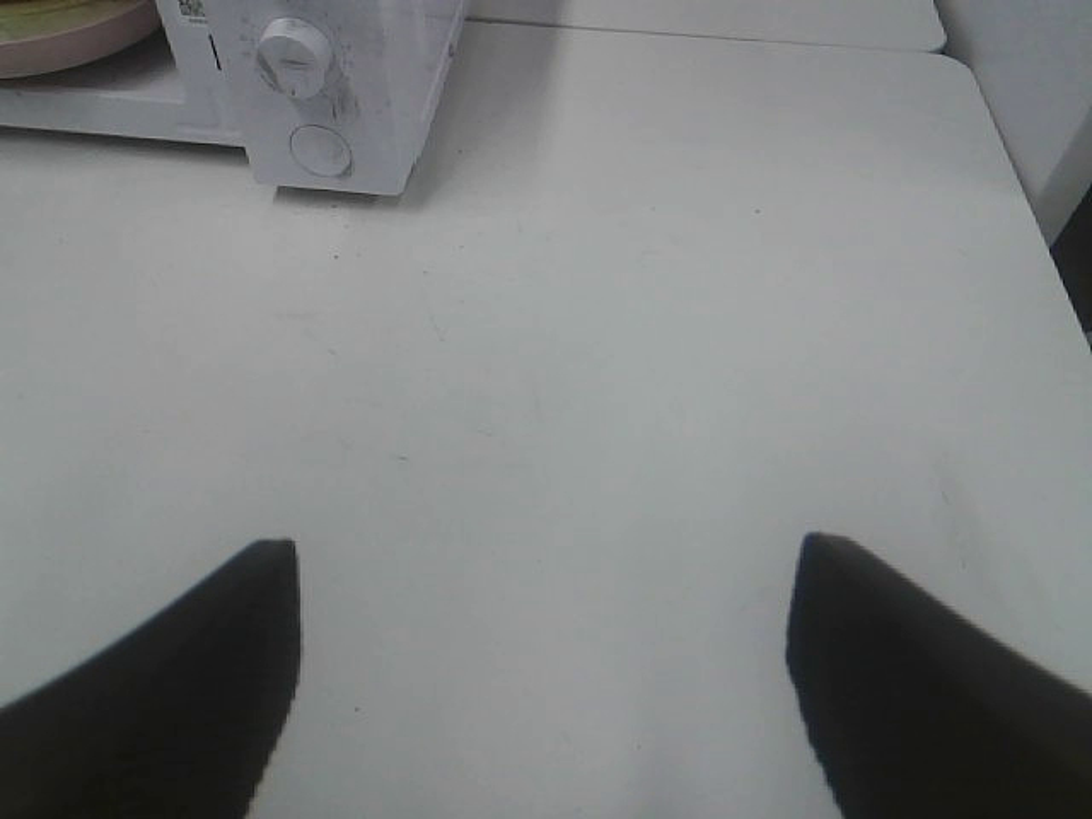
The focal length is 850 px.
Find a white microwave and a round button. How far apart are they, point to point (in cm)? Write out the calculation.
White microwave: at (384, 103), depth ≈ 47.3 cm
Round button: at (319, 152), depth ≈ 50.3 cm
Gap in the image plane ≈ 4.8 cm
Depth gap = 50.3 − 47.3 = 3.0 cm
Straight-line distance = √(gap in the image plane² + depth gap²) = √(4.8² + 3.0²) = 5.7 cm
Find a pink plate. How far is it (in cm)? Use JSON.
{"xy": [60, 38], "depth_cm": 51.2}
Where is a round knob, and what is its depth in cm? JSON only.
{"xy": [294, 57], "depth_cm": 43.8}
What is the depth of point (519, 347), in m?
0.470
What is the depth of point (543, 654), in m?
0.361
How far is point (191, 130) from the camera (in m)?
0.528
